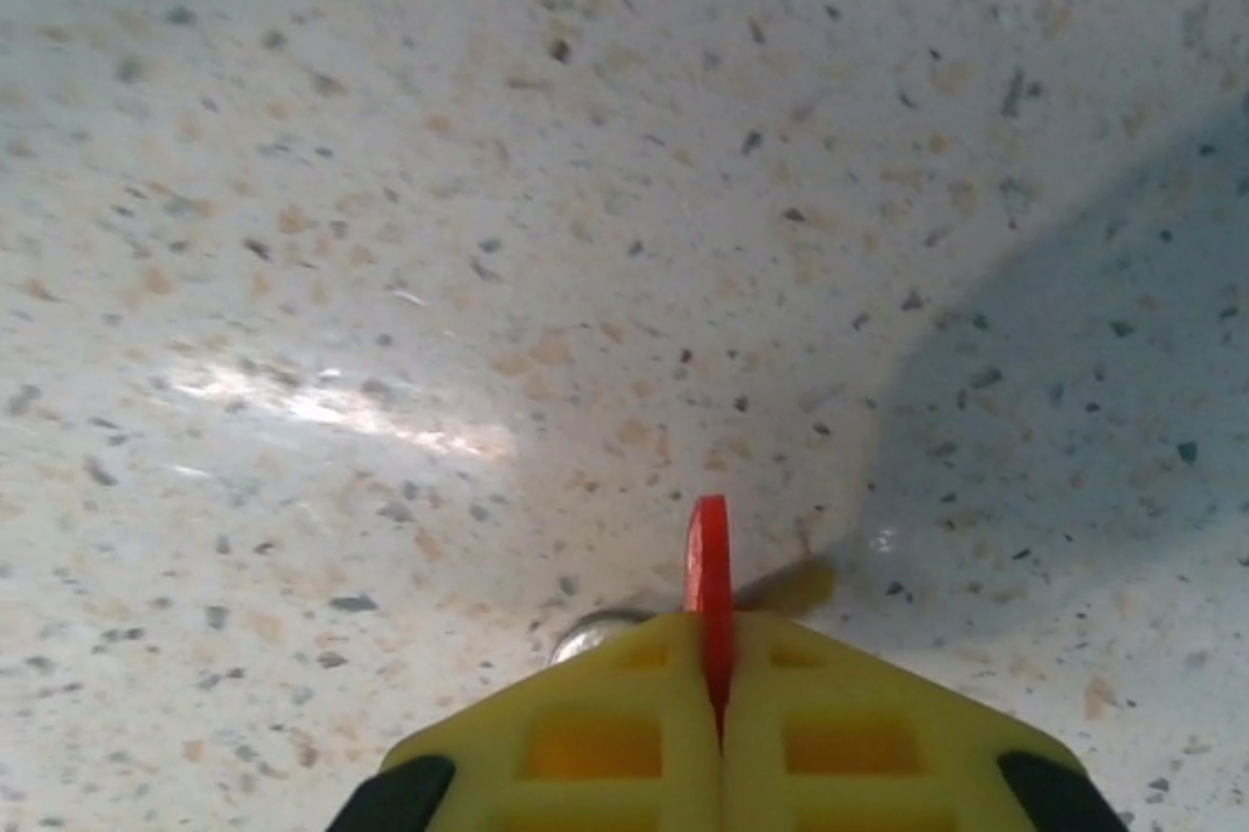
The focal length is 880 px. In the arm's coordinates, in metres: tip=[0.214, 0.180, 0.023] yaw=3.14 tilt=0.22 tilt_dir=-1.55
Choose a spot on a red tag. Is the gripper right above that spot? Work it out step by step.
Red tag: at (708, 574)
Spot straight below the gripper: (723, 591)
Error right in the picture ≈ -0.001 m
Error up in the picture ≈ 0.009 m
Picture right, in the arm's axes = (cos(yaw), sin(yaw)) = (cos(3.14), sin(3.14)) = (-1.000, 0.002)
Picture up, in the arm's axes = (-sin(yaw), cos(yaw)) = (-0.002, -1.000)
Move = error right · picture right + error up · picture up = -0.001 · (-1.000, 0.002) + 0.009 · (-0.002, -1.000) = (0.001, -0.009) m
Target = tip + move = (0.214, 0.180) + (0.001, -0.009) = (0.215, 0.171) m
Length of the move = √(0.001² + (-0.009)²) = 0.009 m
Lined up (within 0.02 m)? 0.009 < 0.02, so yes
